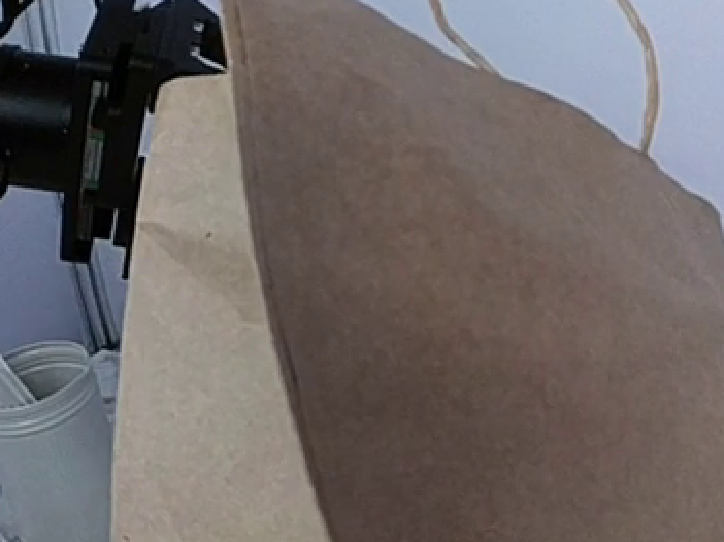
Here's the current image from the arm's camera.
> Report the depth value at the spot at pixel (137, 306). (in millimeters)
145
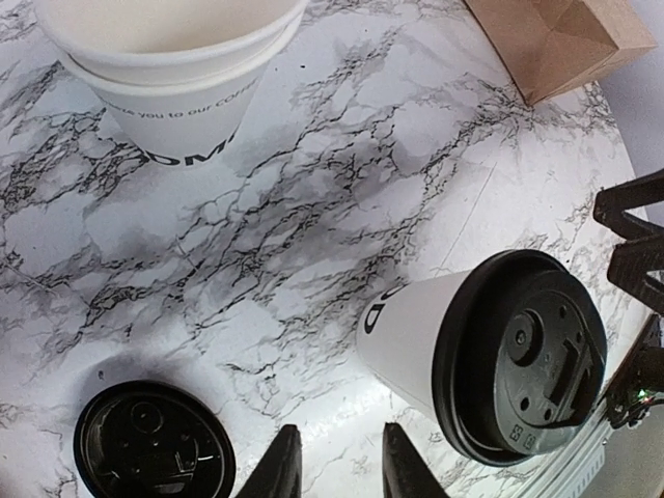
> Report the depth value at the spot at pixel (135, 160). (in millimeters)
175
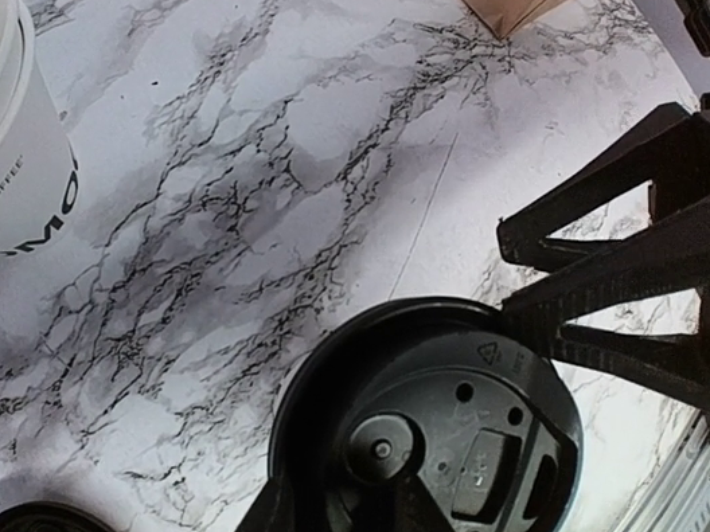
> Report the depth value at the spot at pixel (557, 225). (in millimeters)
139
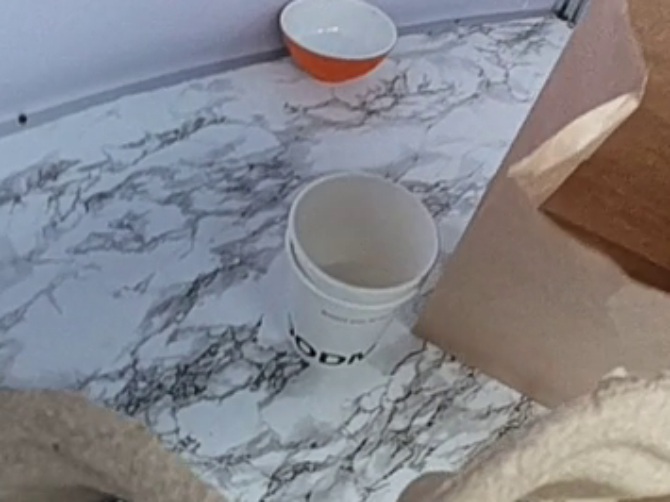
> Report the depth value at the spot at pixel (72, 265). (in millimeters)
468
